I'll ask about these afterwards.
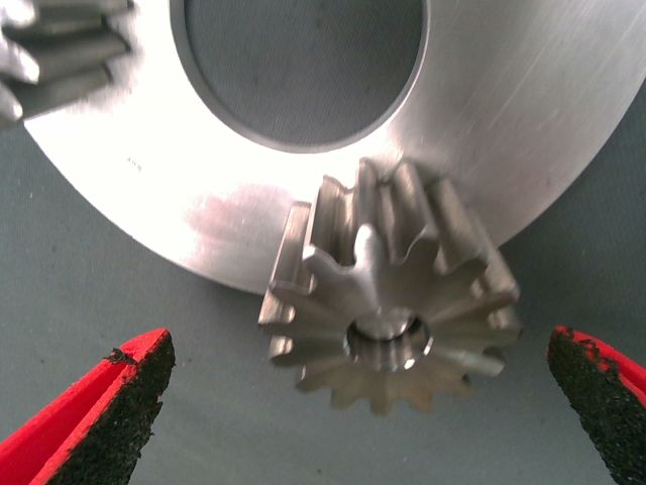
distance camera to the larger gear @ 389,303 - 7 cm
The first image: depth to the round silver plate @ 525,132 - 8 cm
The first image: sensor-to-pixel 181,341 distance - 13 cm
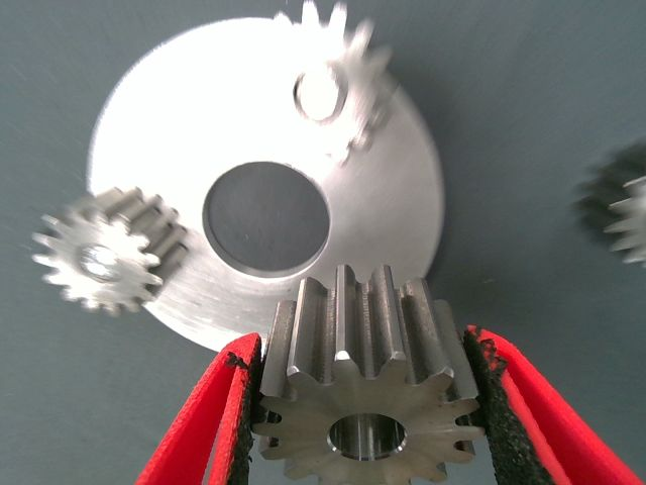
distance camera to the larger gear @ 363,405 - 8 cm
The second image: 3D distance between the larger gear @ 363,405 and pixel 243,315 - 10 cm
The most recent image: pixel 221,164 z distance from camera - 14 cm
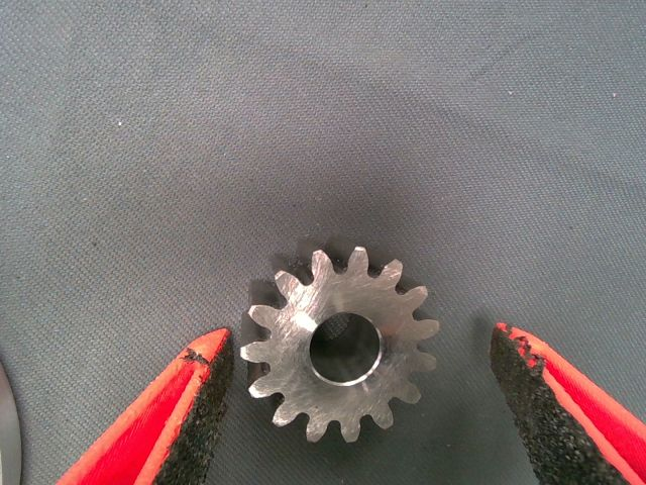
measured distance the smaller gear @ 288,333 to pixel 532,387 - 5 cm
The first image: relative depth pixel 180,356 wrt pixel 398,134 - 5 cm
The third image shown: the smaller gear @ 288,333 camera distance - 9 cm
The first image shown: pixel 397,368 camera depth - 8 cm
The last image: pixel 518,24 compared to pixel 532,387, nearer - pixel 532,387
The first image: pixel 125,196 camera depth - 10 cm
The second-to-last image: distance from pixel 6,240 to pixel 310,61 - 15 cm
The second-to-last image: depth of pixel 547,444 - 6 cm
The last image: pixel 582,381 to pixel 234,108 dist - 9 cm
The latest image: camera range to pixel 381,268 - 9 cm
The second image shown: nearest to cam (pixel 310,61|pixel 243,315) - pixel 310,61
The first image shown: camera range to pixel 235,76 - 8 cm
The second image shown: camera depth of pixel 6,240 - 16 cm
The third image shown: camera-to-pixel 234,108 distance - 9 cm
